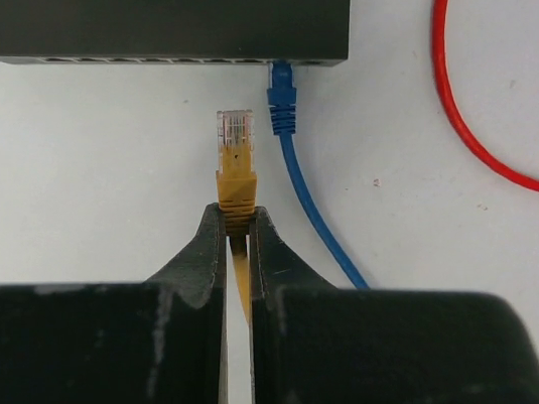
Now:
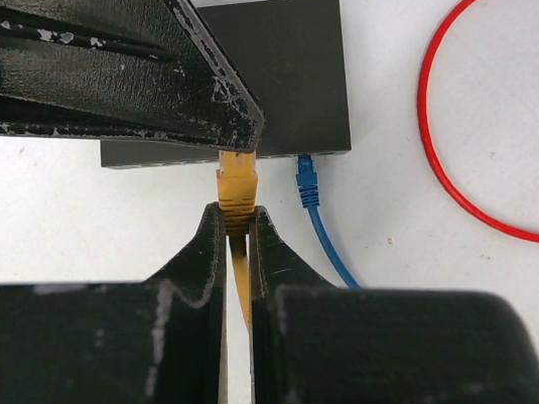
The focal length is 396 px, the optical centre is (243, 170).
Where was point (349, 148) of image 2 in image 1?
[344, 58]
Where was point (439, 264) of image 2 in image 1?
[430, 213]
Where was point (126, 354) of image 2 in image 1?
on the gripper
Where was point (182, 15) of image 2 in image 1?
moved
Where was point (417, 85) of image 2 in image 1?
out of view
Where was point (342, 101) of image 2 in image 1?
out of view
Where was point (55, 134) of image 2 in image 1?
moved
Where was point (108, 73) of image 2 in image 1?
moved
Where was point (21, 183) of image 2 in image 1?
out of view
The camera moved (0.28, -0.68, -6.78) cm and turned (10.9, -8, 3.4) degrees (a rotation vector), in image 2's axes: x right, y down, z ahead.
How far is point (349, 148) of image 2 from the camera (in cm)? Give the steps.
In image 1: (344, 58)
Lens distortion: small
Corrected for the turn = (344, 58) rotated by (-10.9, 8, -3.4) degrees = (396, 126)
Shift in x = 396 - 349 = 47 px
Pixels from centre = 396 - 243 = 153 px
Depth = (focal length × move right - pixels from centre × move ahead) / shift = (396 × 0.28 - 153 × (-6.78)) / 47 = (110.88 - (-1037.34)) / 47 = 1148.22 / 47 = 24.4 cm
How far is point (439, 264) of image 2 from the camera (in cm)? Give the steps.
In image 1: (430, 213)
Lens distortion: small
Corrected for the turn = (430, 213) rotated by (-10.9, 8, -3.4) degrees = (517, 284)
Shift in x = 517 - 439 = 78 px
Pixels from centre = 517 - 243 = 274 px
Depth = (focal length × move right - pixels from centre × move ahead) / shift = (396 × 0.28 - 274 × (-6.78)) / 78 = (110.88 - (-1857.72)) / 78 = 1968.6 / 78 = 25.2 cm
